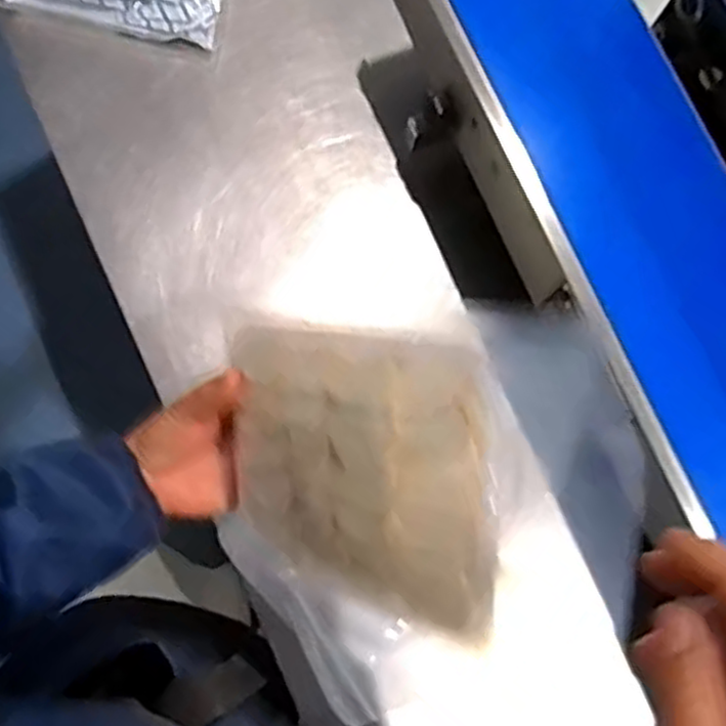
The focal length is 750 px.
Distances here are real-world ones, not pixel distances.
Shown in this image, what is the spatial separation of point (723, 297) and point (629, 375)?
0.108 meters

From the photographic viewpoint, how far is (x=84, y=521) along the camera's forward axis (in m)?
0.418

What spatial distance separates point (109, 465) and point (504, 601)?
0.365m

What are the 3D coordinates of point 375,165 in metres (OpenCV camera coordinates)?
(0.010, -0.189, 0.716)

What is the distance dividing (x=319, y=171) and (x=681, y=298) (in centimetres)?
33.9

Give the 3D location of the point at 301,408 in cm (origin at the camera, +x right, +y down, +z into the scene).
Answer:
(-3.2, 2.3, 38.1)

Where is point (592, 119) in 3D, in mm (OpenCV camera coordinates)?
(177, -189, 589)

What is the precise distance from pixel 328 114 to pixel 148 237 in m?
0.210

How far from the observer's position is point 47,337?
131.4cm

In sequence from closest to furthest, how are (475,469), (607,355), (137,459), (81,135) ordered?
(475,469) < (137,459) < (607,355) < (81,135)

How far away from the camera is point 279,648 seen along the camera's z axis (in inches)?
24.54

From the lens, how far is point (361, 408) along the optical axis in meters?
0.350

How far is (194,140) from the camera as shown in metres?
0.697

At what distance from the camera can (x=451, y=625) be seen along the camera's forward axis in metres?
0.338

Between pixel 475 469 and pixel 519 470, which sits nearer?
pixel 475 469

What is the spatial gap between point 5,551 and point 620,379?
16.28 inches

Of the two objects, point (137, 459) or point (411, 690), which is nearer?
point (137, 459)

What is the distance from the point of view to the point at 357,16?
2.435 feet

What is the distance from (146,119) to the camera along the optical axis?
686 millimetres

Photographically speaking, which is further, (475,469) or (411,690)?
(411,690)

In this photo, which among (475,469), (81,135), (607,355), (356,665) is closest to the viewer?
(475,469)

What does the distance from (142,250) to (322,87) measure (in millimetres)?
236

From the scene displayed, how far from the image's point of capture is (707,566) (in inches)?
9.77
